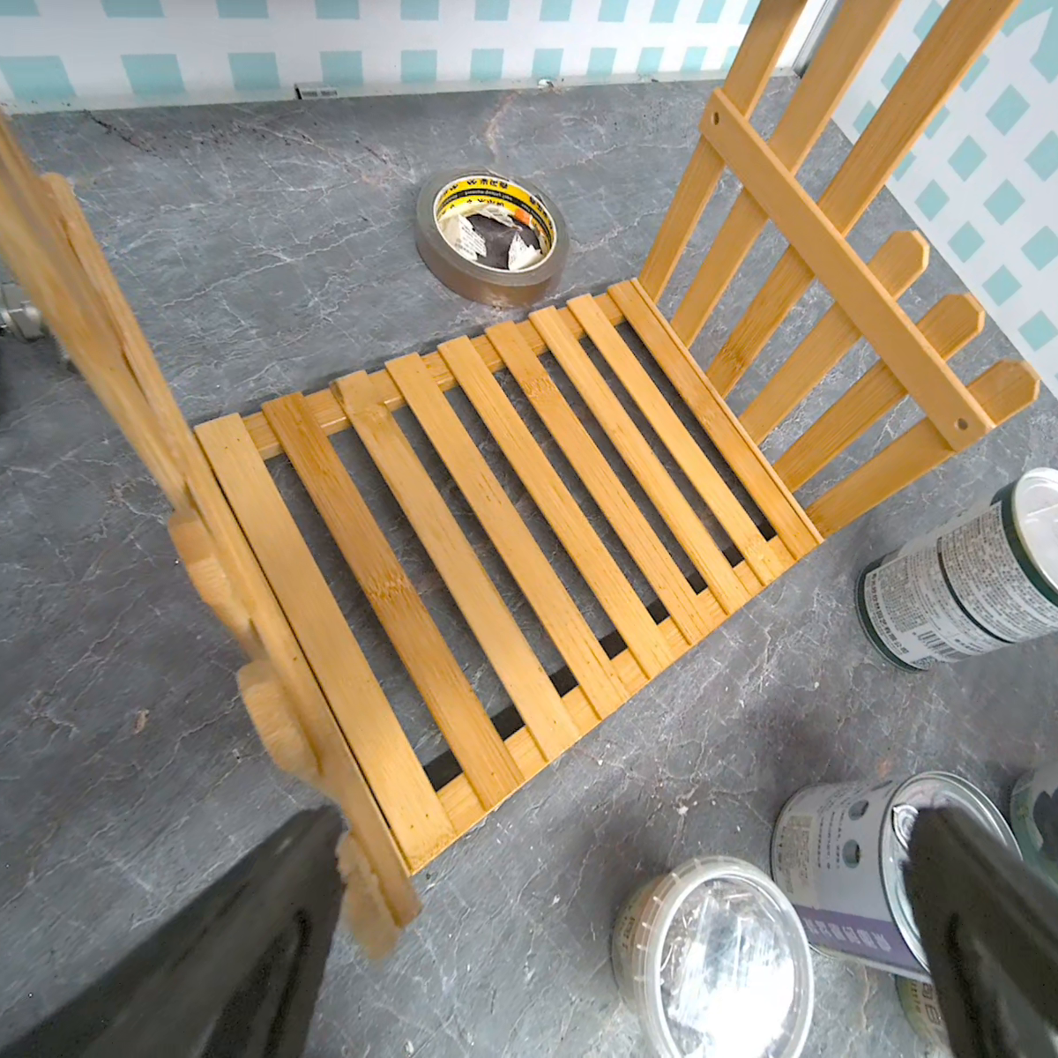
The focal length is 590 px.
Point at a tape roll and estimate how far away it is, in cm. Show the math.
Pixel: (482, 214)
Endpoints: (415, 213), (565, 261)
Apparent size = sqrt((565 - 415)**2 + (261 - 213)**2) = 157 px
True size ~ 9.8 cm
Distance from the camera = focal length * true size / apparent size = 590 * 9.8 / 157 = 36.8 cm
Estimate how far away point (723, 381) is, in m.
0.39
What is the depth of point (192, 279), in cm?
32.5
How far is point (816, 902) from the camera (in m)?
0.27
